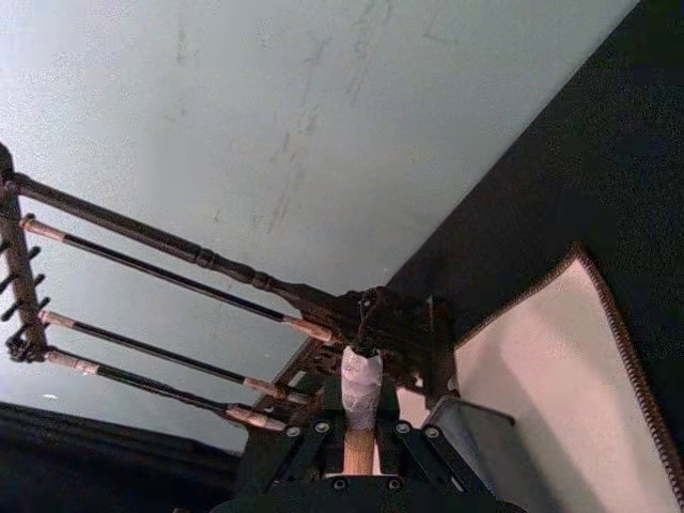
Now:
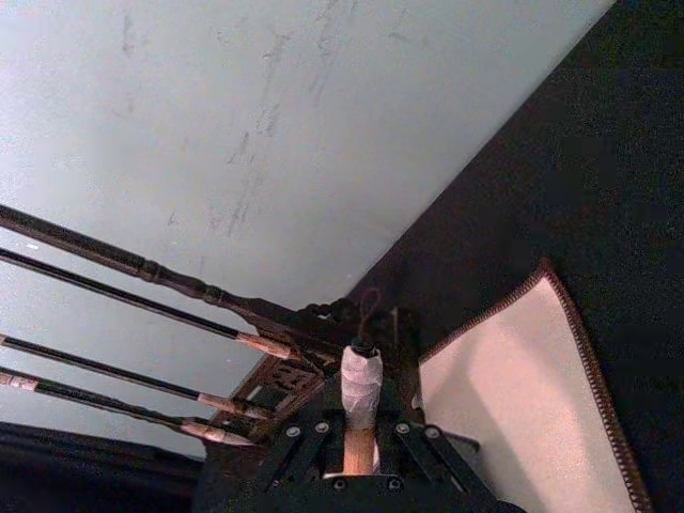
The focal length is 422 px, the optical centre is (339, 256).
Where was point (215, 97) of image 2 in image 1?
[259, 100]
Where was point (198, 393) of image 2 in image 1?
[243, 377]
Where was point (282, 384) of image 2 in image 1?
[323, 369]
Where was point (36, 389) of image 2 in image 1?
[98, 372]
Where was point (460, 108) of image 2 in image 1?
[492, 102]
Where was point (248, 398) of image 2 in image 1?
[290, 382]
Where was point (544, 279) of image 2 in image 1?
[576, 261]
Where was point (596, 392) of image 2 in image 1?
[630, 370]
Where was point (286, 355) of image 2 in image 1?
[328, 338]
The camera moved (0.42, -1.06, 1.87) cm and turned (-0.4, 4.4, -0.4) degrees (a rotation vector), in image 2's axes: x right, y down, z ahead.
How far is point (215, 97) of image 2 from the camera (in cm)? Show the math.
Match in image 1: (259, 100)
Lens distortion: small
With the camera's turn undone = (259, 100) rotated by (0.4, -4.4, 0.4) degrees = (226, 93)
Disparity in x = 226 - 215 = 11 px
Pixels from centre = 226 - 339 = -113 px
Depth = (focal length * move right - pixels from centre * move ahead) / disparity = (422 * 0.42 - (-113) * 1.87) / 11 = (177.24 - (-211.31)) / 11 = 388.55 / 11 = 35.3 cm
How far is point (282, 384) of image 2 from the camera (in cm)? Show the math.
Match in image 1: (323, 369)
Lens distortion: small
With the camera's turn undone = (323, 369) rotated by (0.4, -4.4, 0.4) degrees = (290, 366)
Disparity in y = 366 - 384 = -18 px
Pixels from centre = 366 - 256 = 110 px
Depth = (focal length * move down - pixels from centre * move ahead) / disparity = (422 * (-1.06) - 110 * 1.87) / (-18) = (-447.32 - 205.7) / (-18) = -653.02 / (-18) = 36.3 cm
